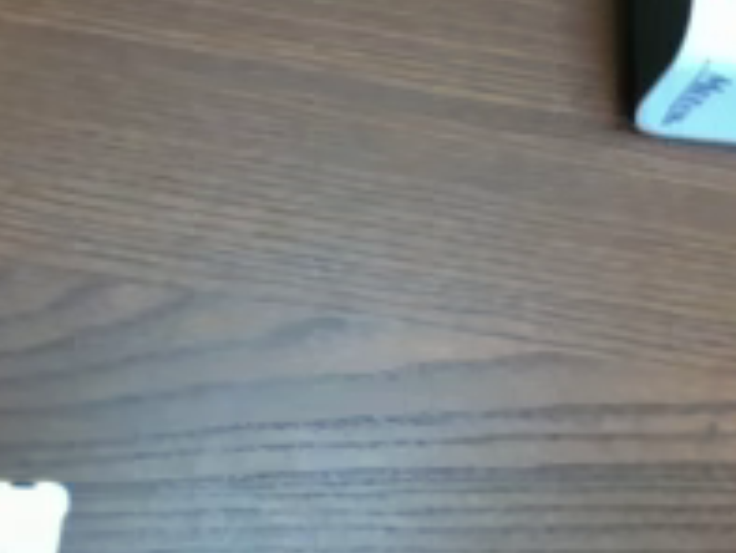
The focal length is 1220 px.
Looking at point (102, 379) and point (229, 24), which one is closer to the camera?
point (102, 379)

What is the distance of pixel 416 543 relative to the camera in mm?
411

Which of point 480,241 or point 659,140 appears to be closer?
point 480,241

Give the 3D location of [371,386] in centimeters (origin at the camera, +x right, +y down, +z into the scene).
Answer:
(0.0, 3.8, 42.2)

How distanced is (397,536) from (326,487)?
29mm

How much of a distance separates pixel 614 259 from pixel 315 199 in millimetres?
114

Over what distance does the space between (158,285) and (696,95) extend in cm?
20.3

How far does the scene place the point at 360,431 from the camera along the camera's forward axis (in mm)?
417

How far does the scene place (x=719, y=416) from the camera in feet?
1.50

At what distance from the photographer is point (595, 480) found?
0.43 m

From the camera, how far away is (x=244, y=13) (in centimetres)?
45.2

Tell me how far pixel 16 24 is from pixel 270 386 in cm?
15.8

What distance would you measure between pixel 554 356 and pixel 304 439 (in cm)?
9.7

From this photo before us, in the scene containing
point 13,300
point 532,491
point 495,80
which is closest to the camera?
point 13,300

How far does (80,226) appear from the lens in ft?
1.35

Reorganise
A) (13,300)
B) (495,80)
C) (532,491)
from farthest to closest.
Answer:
(495,80) → (532,491) → (13,300)

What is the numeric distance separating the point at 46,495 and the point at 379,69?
0.20 meters

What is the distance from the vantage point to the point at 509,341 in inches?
17.39

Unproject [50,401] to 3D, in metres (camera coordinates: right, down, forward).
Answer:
(-0.105, 0.041, 0.390)

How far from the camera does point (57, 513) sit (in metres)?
0.37

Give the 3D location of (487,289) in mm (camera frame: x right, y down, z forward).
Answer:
(41, 5, 445)

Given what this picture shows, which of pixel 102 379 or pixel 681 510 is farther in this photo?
pixel 681 510

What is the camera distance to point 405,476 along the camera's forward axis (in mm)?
416
